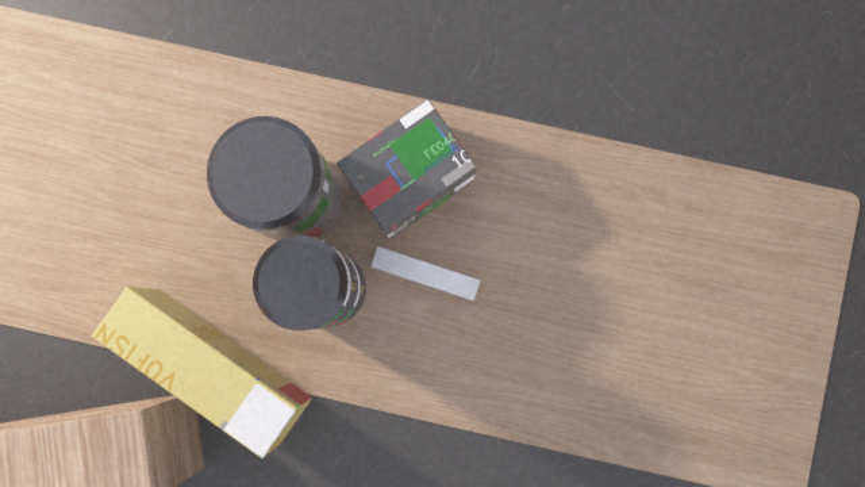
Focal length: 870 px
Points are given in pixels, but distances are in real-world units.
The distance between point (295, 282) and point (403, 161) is 0.119 m.
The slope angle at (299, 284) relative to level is 0°.
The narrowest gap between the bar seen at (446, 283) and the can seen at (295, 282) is 0.007 m.
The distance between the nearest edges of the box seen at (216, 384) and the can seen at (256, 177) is 0.074 m.
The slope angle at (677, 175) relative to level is 0°.
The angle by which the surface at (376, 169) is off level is 0°.
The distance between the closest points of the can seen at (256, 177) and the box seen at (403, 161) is 0.005 m.
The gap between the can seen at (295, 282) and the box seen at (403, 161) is 0.028 m.
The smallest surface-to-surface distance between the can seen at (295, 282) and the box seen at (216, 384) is 0.042 m.
